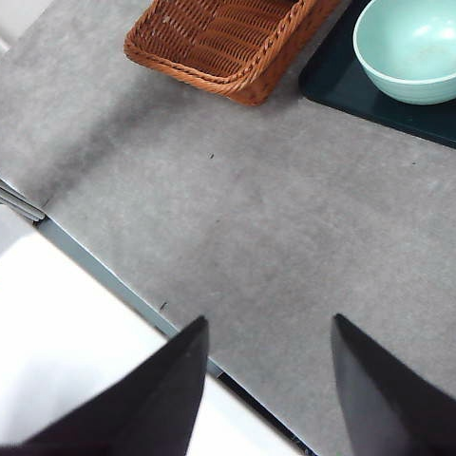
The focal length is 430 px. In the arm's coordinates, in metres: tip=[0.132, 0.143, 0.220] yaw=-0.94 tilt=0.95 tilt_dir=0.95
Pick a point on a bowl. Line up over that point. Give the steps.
Bowl: pixel (426, 51)
Going straight down, the gripper lands at: (387, 409)
Gap right in the picture ≈ 0.074 m
Gap up in the picture ≈ 0.293 m
Picture right, in the arm's axes = (cos(yaw), sin(yaw)) = (cos(-0.94), sin(-0.94)) = (0.590, -0.808)
Picture up, in the arm's axes = (-sin(yaw), cos(yaw)) = (0.808, 0.590)
Move = gap right · picture right + gap up · picture up = 0.074 · (0.590, -0.808) + 0.293 · (0.808, 0.590) = (0.280, 0.113) m
Goal = tip + move = (0.132, 0.143) + (0.280, 0.113) = (0.412, 0.256) m
Length of the move = √(0.280² + 0.113²) = 0.302 m
Lined up already (within 0.02 m)? 0.302 ≥ 0.02, so no
